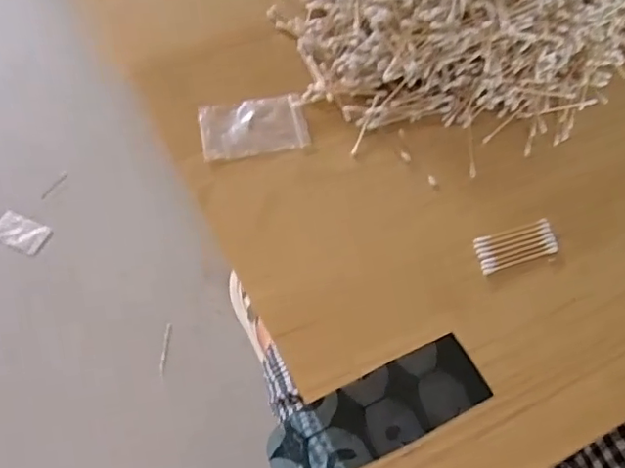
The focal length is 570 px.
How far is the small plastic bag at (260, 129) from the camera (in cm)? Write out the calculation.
Endpoints: (200, 137), (305, 119)
Real span ≈ 10.3 cm
Apparent span = √((305 − 200)² + (137 − 119)²) = 107 px
Depth = focal length × real span ÷ apparent span = 570 × 10.3 ÷ 107 = 54.9 cm
